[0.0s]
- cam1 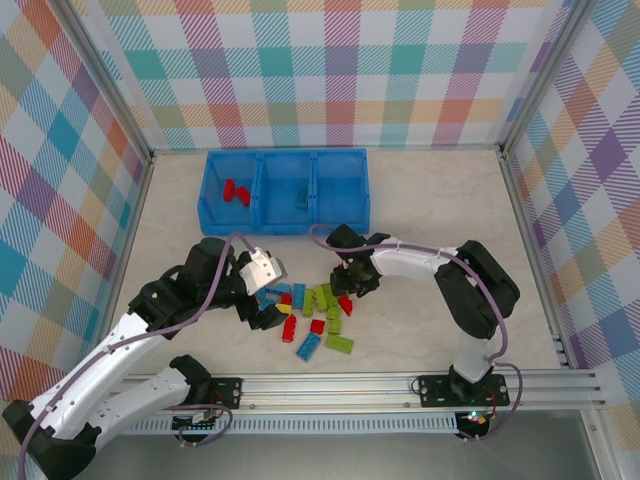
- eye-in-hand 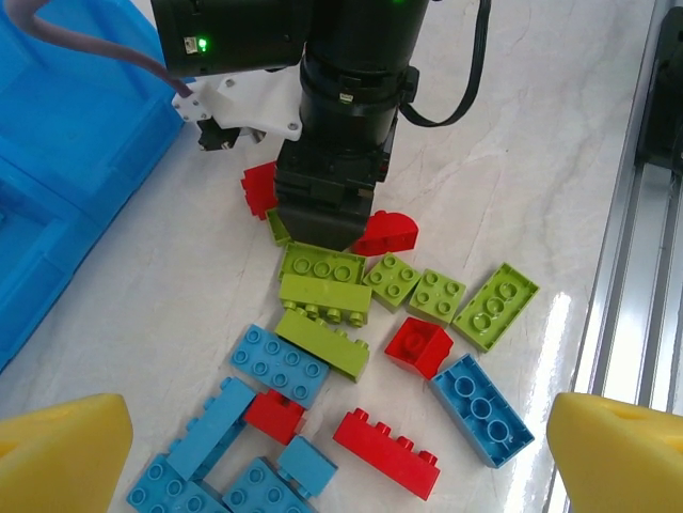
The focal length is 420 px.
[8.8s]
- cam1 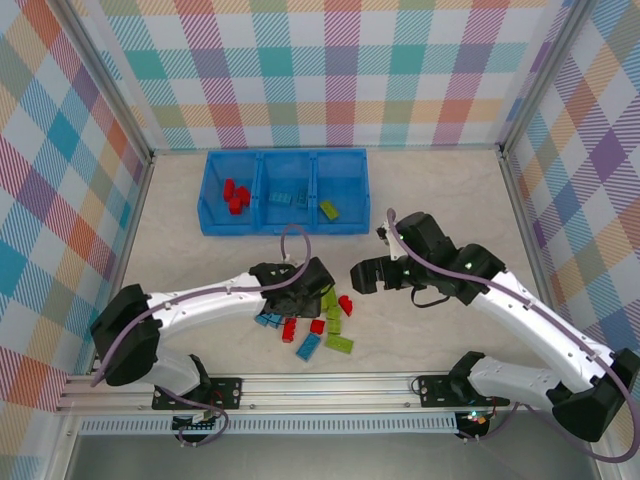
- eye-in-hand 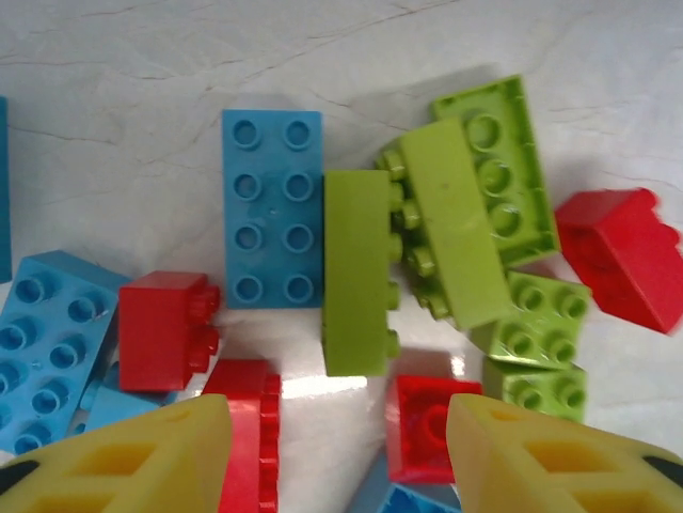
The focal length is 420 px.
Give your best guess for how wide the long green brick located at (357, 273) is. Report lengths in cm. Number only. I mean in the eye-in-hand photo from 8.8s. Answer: 1.9
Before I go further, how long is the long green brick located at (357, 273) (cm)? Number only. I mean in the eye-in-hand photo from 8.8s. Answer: 6.3
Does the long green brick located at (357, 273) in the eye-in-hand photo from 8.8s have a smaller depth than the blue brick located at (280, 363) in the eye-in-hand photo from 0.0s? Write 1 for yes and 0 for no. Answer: 1
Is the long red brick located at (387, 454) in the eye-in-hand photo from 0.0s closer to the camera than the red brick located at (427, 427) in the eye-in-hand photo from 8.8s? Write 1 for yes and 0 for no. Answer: 0
